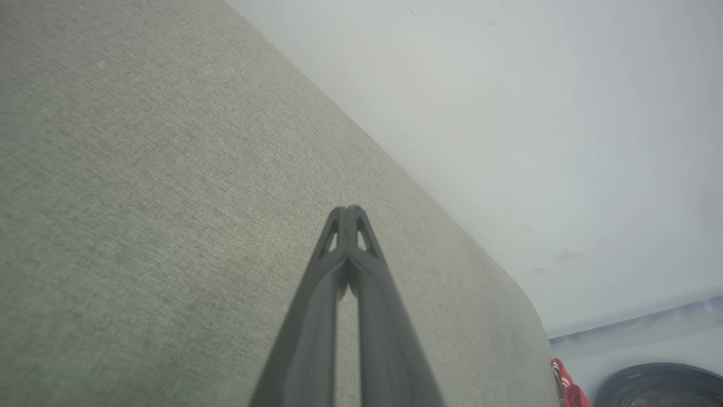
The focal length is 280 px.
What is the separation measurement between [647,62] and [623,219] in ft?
1.373

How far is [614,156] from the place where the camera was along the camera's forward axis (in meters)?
0.613

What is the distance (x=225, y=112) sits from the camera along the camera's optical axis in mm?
239

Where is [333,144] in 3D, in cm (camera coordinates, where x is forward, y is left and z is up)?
(34.3, 3.3, 6.1)

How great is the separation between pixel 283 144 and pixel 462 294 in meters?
0.297

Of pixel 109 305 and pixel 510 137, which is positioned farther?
pixel 510 137

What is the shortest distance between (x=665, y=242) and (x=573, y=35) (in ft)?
2.255

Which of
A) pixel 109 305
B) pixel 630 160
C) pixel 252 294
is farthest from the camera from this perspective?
pixel 630 160

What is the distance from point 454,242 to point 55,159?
0.452 meters

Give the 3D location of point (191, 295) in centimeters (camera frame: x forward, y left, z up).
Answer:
(15.4, 9.4, -5.7)

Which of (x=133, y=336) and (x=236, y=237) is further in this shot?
(x=236, y=237)

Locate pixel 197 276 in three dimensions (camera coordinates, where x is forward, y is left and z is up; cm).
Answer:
(16.0, 9.5, -4.8)

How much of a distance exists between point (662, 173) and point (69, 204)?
0.990 m

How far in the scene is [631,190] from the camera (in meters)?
0.661

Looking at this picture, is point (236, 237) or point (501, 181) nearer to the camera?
point (236, 237)

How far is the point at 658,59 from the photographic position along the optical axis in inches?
19.22

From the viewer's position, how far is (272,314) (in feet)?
0.596

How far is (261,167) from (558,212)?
0.785 meters

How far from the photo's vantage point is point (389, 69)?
560mm

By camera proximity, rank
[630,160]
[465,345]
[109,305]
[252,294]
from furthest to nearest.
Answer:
1. [630,160]
2. [465,345]
3. [252,294]
4. [109,305]

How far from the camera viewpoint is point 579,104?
556 millimetres

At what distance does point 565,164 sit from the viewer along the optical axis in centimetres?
64.1

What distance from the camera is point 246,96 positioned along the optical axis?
0.896 ft
